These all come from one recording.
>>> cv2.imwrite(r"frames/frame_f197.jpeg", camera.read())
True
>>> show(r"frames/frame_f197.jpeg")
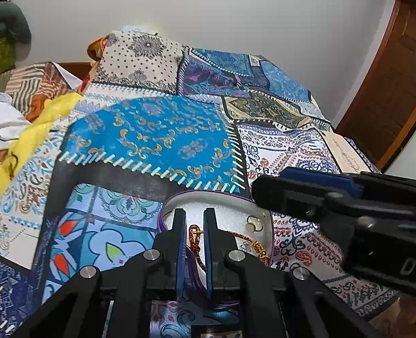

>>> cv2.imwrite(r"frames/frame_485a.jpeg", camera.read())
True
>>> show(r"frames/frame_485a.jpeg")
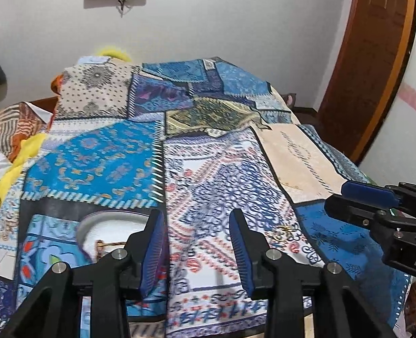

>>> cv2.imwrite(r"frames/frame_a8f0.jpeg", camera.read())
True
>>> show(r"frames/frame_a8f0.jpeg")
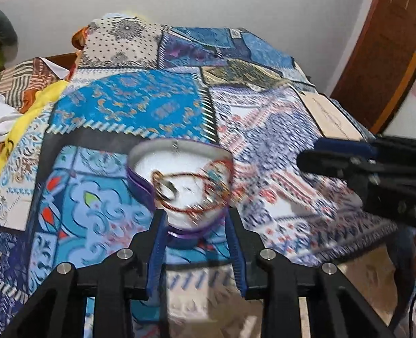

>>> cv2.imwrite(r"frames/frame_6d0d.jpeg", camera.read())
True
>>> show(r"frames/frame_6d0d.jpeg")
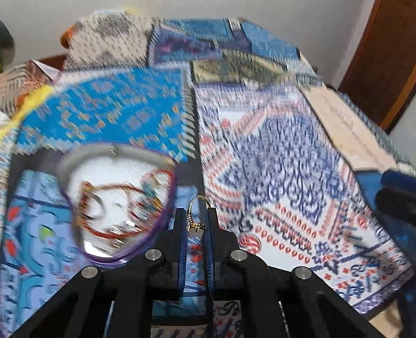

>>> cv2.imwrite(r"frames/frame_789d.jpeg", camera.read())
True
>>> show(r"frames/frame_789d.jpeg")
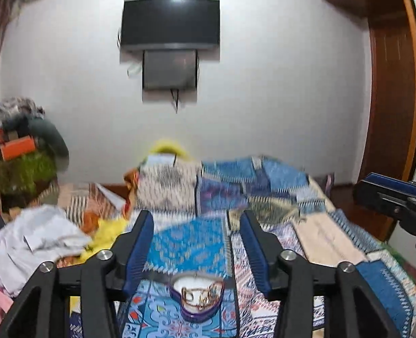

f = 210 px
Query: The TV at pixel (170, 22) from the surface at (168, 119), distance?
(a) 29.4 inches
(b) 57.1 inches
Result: (a)
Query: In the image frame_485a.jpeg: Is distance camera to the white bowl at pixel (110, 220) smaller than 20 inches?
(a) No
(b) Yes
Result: (b)
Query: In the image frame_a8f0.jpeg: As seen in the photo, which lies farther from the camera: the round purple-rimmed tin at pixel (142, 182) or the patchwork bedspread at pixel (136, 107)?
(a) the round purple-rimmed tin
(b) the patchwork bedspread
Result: (b)
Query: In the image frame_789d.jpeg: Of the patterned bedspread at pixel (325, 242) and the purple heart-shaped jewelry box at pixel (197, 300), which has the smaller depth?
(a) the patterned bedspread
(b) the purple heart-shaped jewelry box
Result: (b)
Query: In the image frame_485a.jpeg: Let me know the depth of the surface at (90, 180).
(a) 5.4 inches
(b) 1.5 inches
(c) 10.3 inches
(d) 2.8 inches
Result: (c)
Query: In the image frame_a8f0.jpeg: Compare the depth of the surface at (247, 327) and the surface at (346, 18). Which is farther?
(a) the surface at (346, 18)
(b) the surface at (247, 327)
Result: (a)
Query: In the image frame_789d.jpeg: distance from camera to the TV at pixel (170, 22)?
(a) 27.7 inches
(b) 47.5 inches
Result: (b)
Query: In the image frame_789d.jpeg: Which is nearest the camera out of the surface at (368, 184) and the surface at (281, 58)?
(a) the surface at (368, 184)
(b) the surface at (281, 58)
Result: (a)
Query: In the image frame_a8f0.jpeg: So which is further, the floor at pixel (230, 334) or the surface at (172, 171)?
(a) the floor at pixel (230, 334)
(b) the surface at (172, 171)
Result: (b)
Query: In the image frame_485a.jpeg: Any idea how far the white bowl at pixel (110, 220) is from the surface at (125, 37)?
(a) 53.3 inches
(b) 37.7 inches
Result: (a)
